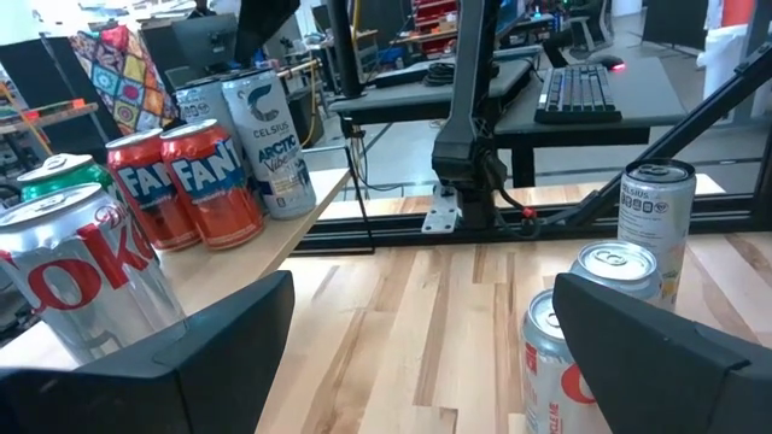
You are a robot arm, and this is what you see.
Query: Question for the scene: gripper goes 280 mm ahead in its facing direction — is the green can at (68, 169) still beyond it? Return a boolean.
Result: False
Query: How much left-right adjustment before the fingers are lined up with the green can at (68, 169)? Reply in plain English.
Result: 272 mm left.
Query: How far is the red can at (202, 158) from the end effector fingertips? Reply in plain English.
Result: 315 mm away.
